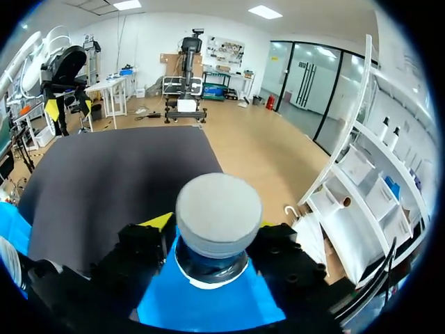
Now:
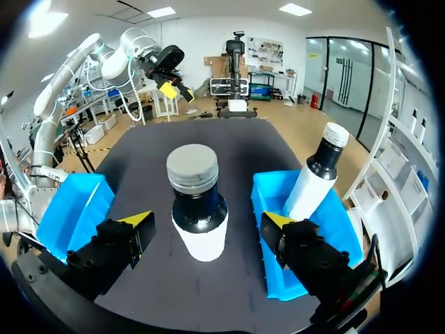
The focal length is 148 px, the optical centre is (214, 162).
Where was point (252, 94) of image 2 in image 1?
[205, 93]
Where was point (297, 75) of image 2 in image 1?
[254, 76]
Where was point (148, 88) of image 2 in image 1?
[97, 86]
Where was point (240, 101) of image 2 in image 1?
[189, 102]
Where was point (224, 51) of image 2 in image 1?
[180, 49]
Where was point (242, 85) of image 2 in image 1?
[195, 85]
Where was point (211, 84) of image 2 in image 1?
[164, 82]
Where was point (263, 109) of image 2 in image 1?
[215, 109]
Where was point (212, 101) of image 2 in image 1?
[162, 101]
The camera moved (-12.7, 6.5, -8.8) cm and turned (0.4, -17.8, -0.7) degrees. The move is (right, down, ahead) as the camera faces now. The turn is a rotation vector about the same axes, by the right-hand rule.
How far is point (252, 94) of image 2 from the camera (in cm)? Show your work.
Same point in image 1: (205, 93)
Lens distortion: too large to triangulate
Depth by eye ≈ 347.5 cm
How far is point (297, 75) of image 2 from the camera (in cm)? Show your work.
Same point in image 1: (254, 76)
Lens distortion: too large to triangulate
Depth by eye ≈ 346.8 cm
